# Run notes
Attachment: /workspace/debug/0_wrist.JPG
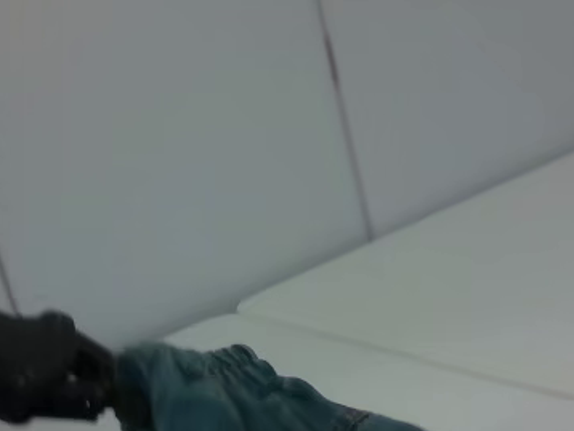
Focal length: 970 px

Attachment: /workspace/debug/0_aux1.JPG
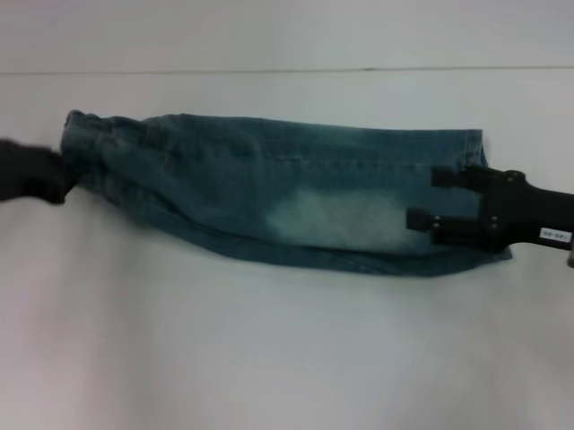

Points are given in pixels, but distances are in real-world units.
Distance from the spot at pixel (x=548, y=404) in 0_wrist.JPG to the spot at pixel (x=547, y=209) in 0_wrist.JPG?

0.413 metres

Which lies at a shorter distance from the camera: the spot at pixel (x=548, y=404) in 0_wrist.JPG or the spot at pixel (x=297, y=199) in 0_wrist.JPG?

Pretty sure it's the spot at pixel (x=548, y=404) in 0_wrist.JPG.

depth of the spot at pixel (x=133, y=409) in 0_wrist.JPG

0.490 metres, roughly.

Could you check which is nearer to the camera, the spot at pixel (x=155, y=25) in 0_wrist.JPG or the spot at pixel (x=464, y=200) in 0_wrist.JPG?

That would be the spot at pixel (x=155, y=25) in 0_wrist.JPG.

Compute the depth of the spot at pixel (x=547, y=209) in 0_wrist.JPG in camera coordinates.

Around 0.959 metres.

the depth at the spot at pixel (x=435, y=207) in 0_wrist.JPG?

1.031 metres, roughly.

